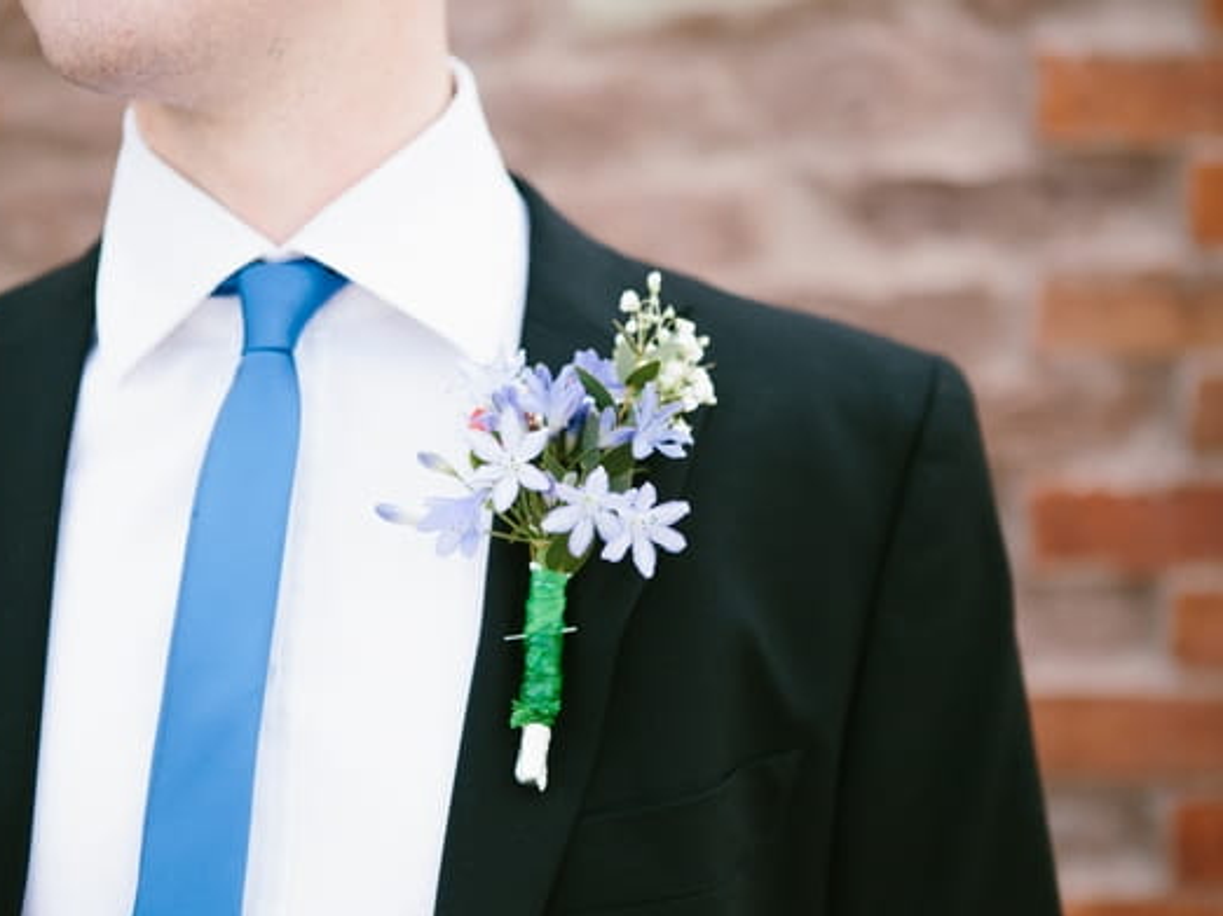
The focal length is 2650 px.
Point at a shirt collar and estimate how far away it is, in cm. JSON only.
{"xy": [364, 235], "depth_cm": 81.3}
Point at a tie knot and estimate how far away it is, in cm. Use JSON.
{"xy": [279, 301], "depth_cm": 80.2}
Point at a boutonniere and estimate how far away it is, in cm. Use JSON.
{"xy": [572, 479], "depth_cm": 74.4}
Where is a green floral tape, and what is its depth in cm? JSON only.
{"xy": [542, 650], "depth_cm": 76.2}
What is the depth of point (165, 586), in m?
0.80
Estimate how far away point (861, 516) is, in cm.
83.0
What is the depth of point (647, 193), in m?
1.05
